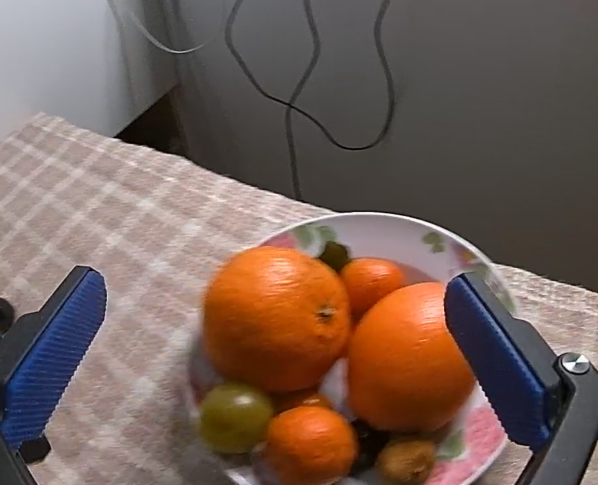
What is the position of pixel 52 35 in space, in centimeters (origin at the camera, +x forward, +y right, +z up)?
(41.8, -32.3, 25.5)

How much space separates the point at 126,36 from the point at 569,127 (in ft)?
2.102

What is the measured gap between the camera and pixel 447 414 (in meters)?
0.165

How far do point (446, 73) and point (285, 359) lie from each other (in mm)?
417

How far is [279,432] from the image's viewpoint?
162mm

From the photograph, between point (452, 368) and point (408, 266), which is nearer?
point (452, 368)

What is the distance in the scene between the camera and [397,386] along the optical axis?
163 mm

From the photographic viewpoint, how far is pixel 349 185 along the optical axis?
0.665 meters

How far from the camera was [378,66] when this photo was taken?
48.4 centimetres

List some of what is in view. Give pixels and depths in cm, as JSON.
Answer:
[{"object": "flowered white plate", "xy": [404, 223], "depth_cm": 25.1}, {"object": "kiwi", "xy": [408, 463], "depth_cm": 15.4}, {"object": "mandarin", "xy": [309, 447], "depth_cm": 15.4}, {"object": "green fruit", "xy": [236, 418], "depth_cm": 16.5}]

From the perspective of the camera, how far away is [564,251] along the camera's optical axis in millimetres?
561

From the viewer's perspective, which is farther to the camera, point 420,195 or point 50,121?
point 420,195

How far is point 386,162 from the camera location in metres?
0.600

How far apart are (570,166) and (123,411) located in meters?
0.554

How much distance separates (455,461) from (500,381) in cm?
11.6

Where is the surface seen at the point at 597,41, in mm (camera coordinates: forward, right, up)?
(328, 337, 197)

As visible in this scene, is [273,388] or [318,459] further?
[273,388]

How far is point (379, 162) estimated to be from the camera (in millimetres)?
607
